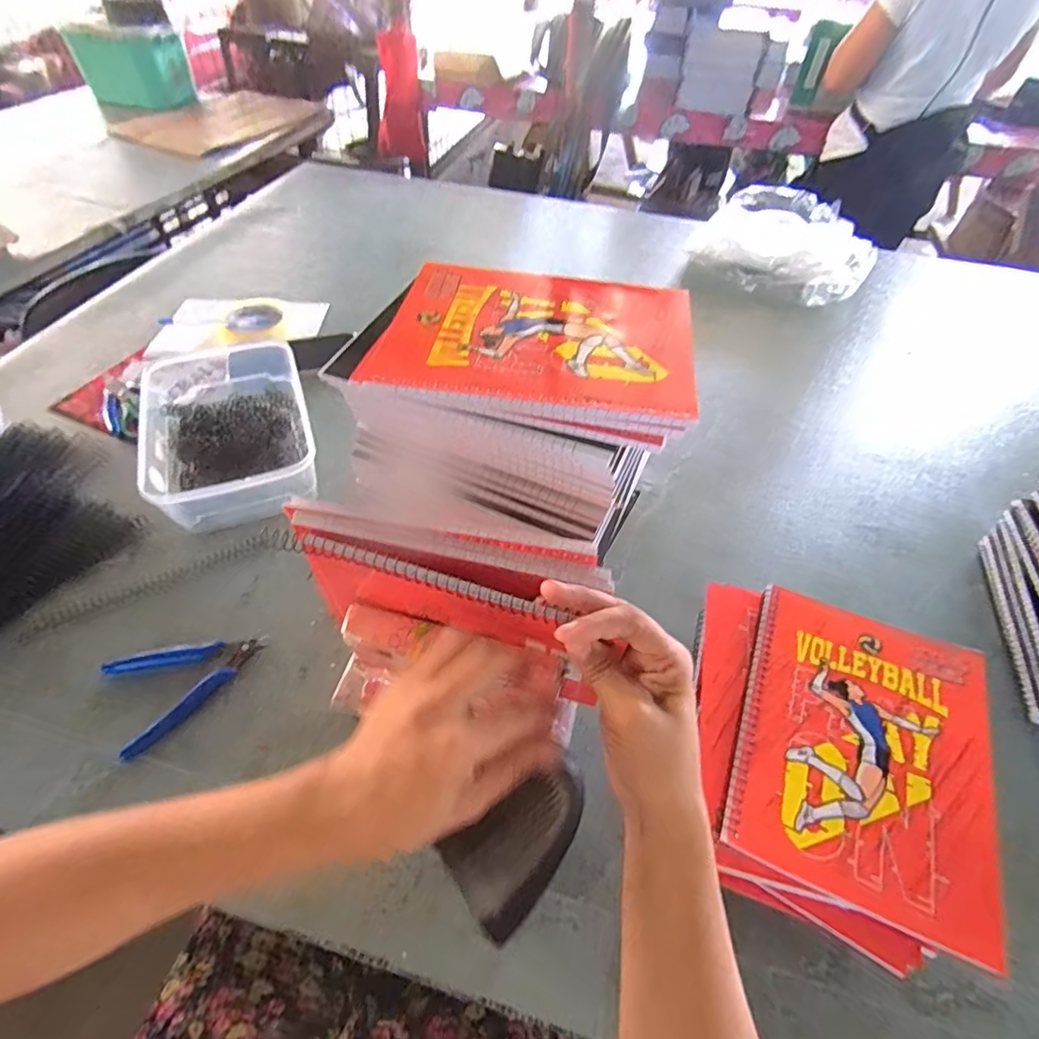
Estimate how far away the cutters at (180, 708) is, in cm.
45.0
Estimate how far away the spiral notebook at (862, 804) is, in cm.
35.1
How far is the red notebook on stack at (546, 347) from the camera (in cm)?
36.0
